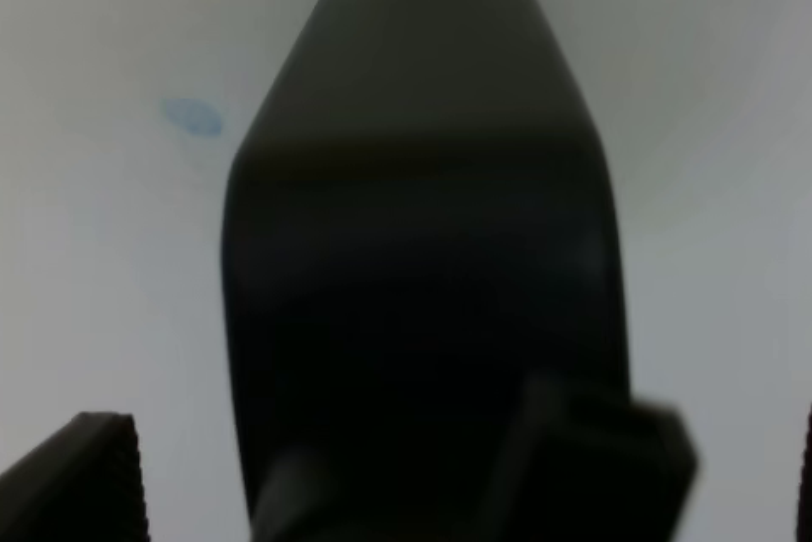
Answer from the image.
In the gripper's frame, the dark green pump bottle @ 422,265 sits relative to its pointing line, up or down, at 3 cm up.
